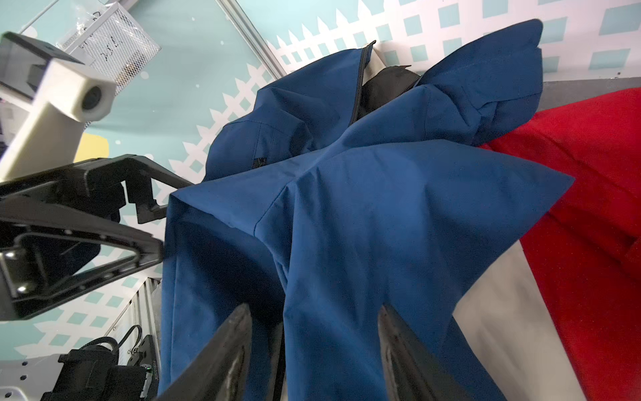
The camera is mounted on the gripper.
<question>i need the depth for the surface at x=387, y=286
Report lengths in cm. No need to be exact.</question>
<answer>14 cm.</answer>
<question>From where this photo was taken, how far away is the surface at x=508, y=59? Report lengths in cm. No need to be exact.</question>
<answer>23 cm.</answer>
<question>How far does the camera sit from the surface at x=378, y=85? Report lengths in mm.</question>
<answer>372 mm.</answer>
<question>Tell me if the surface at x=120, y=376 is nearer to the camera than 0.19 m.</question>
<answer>No.</answer>
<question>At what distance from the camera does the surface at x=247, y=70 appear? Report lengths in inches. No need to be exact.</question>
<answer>28 in.</answer>
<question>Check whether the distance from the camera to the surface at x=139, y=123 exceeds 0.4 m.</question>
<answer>Yes.</answer>
